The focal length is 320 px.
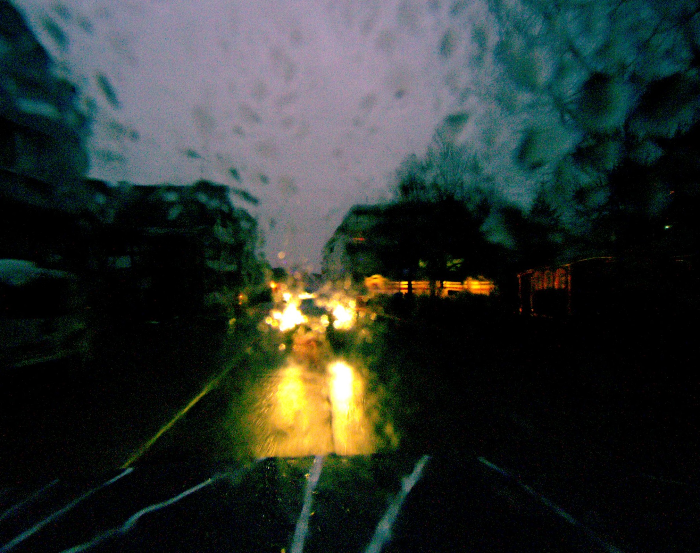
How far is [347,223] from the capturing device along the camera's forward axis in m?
44.2

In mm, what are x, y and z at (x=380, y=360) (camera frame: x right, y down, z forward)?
(668, 1983, 7430)

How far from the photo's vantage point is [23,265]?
7.61 metres

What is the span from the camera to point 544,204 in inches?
799

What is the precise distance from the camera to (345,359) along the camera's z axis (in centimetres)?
756

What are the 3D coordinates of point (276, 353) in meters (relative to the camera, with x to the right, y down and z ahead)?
(-2.04, 2.12, 8.42)

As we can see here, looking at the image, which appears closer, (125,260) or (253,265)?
(125,260)

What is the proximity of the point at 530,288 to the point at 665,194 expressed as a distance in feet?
29.4

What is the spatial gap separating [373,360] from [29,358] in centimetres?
612

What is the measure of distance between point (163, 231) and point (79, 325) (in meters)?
15.9

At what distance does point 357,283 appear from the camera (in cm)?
4481

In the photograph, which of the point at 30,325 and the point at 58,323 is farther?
the point at 58,323

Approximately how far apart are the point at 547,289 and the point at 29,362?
14425mm

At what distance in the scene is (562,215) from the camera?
66.0 feet

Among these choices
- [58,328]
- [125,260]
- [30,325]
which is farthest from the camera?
[125,260]

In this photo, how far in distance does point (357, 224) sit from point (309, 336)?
36.2m

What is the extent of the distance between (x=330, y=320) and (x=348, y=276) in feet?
104

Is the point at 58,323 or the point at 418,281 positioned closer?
the point at 58,323

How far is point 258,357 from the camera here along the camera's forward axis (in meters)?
7.78

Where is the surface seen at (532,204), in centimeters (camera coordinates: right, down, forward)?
(1105, -435, 2101)

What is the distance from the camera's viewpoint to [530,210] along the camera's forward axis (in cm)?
2056

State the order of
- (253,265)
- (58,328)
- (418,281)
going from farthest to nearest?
(418,281)
(253,265)
(58,328)

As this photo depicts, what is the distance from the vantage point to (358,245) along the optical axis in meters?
45.0
